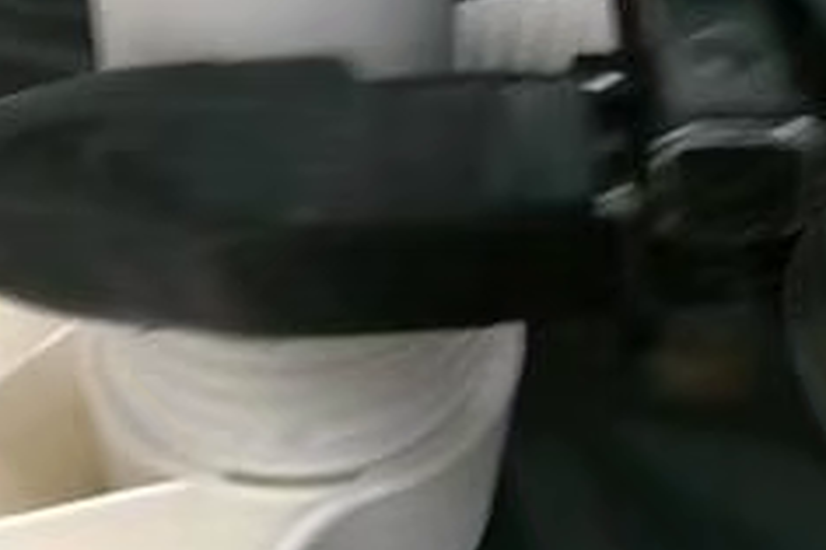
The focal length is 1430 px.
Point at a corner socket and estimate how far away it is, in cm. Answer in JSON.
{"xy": [278, 429], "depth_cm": 15.3}
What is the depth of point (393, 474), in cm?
15.8
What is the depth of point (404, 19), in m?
0.133
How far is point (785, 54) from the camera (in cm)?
11.5
